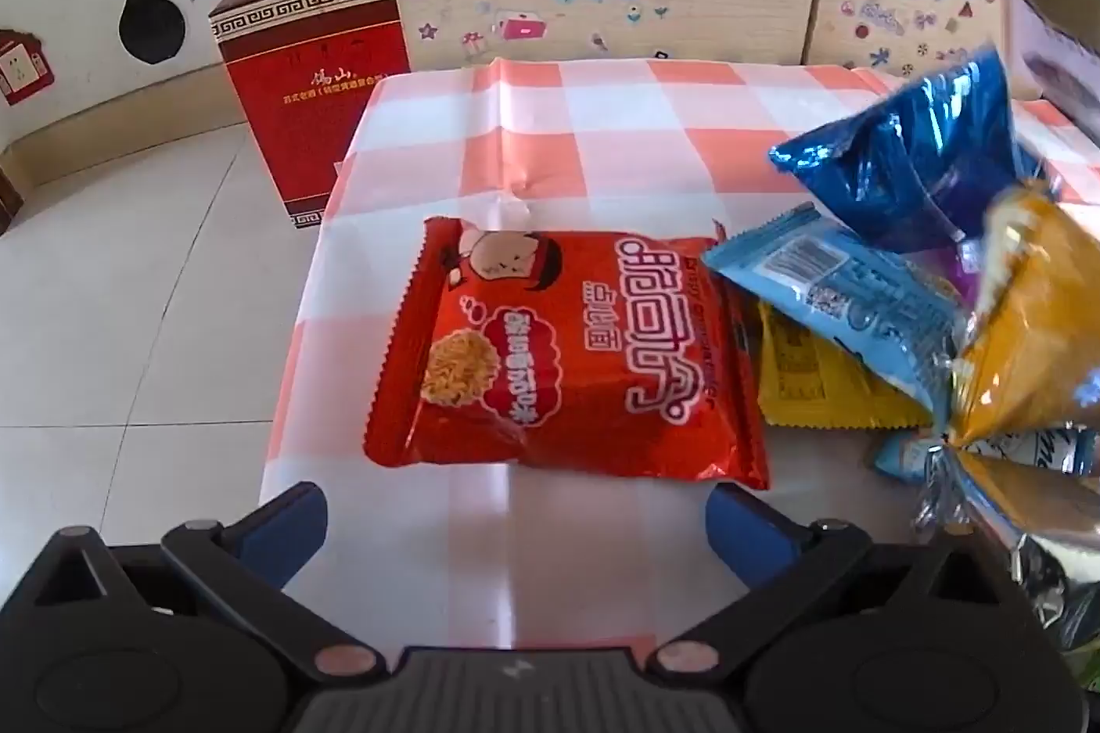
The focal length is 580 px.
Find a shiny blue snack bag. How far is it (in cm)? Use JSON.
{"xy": [860, 296], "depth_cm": 14.3}
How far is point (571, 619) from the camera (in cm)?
13.5
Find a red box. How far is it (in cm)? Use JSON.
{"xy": [308, 46], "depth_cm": 48.2}
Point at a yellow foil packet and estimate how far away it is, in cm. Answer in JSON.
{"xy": [812, 381], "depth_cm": 14.8}
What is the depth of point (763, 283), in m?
0.15
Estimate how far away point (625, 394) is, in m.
0.14
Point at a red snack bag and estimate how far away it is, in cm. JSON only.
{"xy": [547, 350], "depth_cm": 14.7}
